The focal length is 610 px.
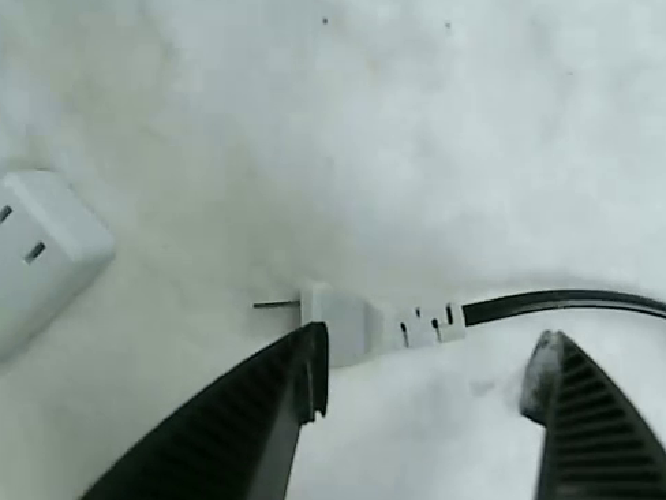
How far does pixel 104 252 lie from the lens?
0.535 feet

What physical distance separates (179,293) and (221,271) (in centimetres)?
1.3

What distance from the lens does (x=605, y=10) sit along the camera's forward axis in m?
0.133

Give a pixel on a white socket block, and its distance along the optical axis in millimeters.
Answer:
(3, 267), 153 millimeters

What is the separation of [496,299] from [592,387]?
0.135 ft

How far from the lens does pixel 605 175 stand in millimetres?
138

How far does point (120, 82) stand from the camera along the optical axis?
16.0cm

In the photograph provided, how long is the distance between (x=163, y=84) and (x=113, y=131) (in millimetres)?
18

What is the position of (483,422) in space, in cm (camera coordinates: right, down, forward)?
(3.8, 4.4, 15.3)

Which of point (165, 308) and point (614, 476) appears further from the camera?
point (165, 308)

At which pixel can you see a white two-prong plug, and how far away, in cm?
[363,321], 15.5 cm

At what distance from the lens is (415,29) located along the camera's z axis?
0.143 metres

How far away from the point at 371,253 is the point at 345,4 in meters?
0.059

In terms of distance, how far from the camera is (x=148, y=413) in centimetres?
17.3

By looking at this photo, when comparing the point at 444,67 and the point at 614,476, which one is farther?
the point at 444,67

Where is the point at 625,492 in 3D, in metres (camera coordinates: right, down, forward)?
(0.040, 0.033, 0.082)

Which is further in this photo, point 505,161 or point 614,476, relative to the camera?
point 505,161

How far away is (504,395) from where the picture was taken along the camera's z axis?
0.151 m

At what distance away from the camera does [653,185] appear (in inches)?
5.36
